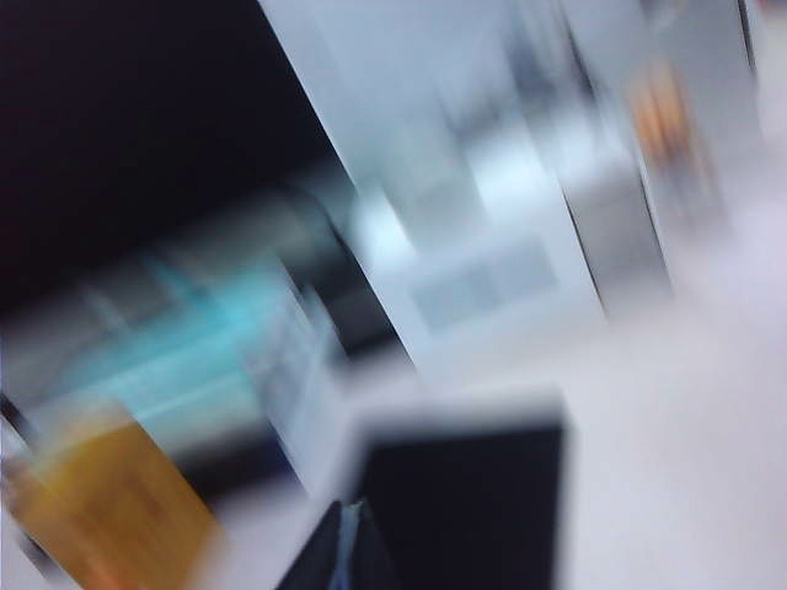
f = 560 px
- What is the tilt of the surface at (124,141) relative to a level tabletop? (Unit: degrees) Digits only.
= 90
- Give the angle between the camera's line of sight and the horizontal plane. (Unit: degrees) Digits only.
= 24
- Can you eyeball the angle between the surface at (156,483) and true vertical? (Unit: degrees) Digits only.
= 2
